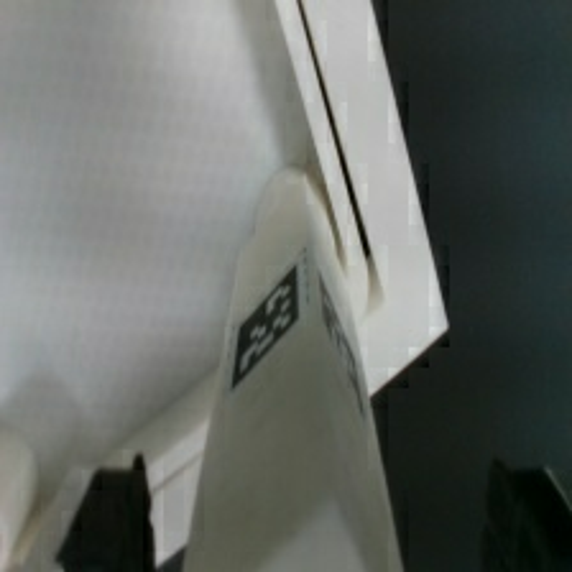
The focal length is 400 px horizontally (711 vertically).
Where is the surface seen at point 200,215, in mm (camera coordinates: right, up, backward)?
(-40, 17, -181)

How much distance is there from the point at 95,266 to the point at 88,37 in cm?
5.7

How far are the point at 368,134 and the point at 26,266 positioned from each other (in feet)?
0.509

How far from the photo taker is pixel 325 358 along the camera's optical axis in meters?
0.077

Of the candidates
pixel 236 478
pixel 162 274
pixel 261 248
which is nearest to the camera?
pixel 236 478

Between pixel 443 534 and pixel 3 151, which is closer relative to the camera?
pixel 3 151

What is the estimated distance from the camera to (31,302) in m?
0.188

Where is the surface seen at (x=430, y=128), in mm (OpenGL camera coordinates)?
(61, 37, -175)

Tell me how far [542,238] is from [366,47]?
107 millimetres

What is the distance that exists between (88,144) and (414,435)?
17.4 centimetres

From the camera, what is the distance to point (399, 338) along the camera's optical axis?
16.8 cm

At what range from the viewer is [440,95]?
17.2 cm

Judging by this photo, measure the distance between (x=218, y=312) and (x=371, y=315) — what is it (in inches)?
2.85

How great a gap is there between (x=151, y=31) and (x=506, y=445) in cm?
20.5

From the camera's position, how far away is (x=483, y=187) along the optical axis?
0.595 feet

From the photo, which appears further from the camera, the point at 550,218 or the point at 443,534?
the point at 443,534

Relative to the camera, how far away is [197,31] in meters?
0.164

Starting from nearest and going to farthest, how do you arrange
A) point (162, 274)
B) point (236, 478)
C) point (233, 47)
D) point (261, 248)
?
point (236, 478), point (261, 248), point (233, 47), point (162, 274)

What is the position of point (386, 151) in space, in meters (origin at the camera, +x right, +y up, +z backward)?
(0.036, 0.027, -0.151)

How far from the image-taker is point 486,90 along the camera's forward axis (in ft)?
0.565

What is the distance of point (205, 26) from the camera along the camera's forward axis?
0.164 metres

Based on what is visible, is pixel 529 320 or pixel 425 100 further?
pixel 529 320

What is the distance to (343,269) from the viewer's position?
161mm
